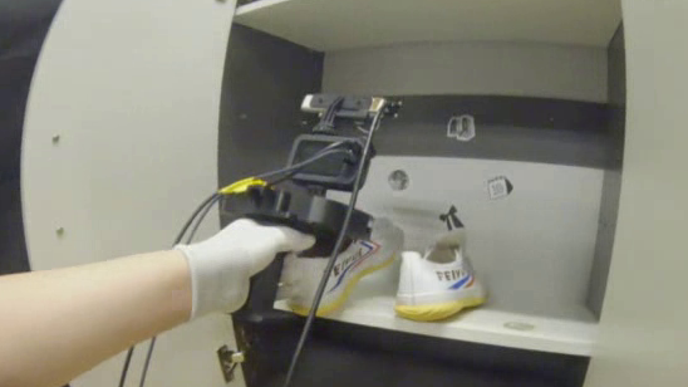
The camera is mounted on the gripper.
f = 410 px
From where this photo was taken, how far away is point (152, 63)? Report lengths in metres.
It's roughly 0.404 m from the lens.

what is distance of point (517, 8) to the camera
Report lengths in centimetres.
It's roughly 44.6 cm from the lens.

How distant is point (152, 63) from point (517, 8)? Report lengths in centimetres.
Estimated: 44.2 cm.

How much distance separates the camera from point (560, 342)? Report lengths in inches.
12.6 in.

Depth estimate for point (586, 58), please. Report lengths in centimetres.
That's 52.6 cm.

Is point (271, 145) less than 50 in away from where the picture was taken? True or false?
true

